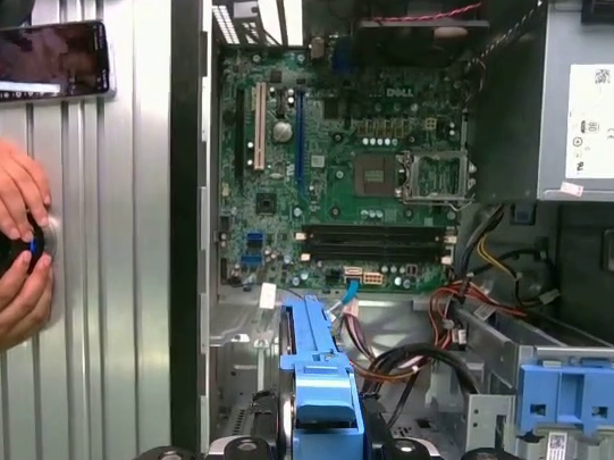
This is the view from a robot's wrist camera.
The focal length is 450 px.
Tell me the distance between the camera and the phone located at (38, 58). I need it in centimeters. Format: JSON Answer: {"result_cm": 46.5}
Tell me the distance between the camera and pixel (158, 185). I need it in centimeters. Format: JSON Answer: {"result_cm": 48.3}
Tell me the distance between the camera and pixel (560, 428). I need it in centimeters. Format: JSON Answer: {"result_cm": 32.7}
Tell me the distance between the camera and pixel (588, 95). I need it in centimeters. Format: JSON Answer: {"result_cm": 32.0}
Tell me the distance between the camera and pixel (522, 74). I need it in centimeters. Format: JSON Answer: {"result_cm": 35.1}
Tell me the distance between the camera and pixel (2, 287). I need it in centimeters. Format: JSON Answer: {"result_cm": 42.7}
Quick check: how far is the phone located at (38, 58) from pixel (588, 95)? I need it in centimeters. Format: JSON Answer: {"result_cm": 51.1}
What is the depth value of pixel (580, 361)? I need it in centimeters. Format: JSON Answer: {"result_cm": 32.6}
